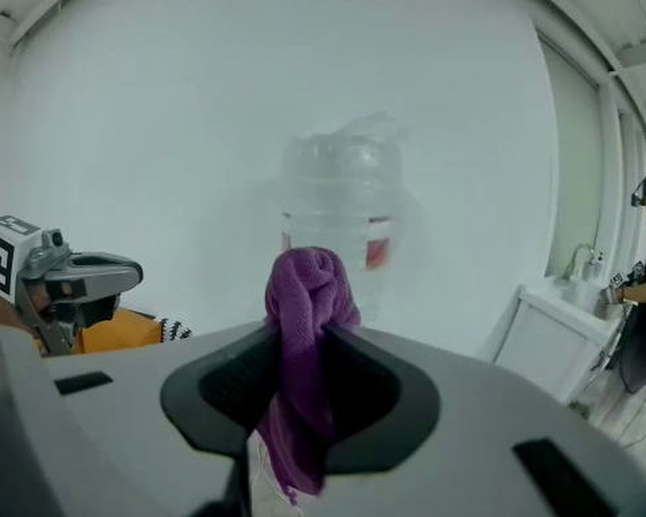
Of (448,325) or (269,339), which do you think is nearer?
(269,339)

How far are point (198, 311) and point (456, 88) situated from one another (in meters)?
1.476

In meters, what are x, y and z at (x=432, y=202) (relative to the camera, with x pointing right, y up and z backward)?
(0.435, 0.208, -0.729)

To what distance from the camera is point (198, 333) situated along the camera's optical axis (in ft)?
2.733

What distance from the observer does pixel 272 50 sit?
50.2cm

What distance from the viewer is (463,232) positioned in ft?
2.549

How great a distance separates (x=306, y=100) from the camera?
57.9cm

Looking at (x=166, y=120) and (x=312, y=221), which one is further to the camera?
(x=166, y=120)

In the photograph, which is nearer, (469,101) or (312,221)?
(312,221)

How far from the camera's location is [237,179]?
2.123 feet

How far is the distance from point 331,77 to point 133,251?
1.087 m

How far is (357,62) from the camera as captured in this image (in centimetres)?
54.4

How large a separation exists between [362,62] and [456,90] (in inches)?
16.84

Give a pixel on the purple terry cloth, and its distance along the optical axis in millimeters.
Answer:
[310,284], 111 millimeters

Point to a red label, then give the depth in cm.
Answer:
(378,249), 42.3 cm

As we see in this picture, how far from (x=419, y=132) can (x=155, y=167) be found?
3.427 feet

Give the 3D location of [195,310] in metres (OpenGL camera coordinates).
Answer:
(-0.546, -0.241, -0.794)

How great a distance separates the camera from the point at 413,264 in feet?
2.585

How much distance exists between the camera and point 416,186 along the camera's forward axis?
705 millimetres
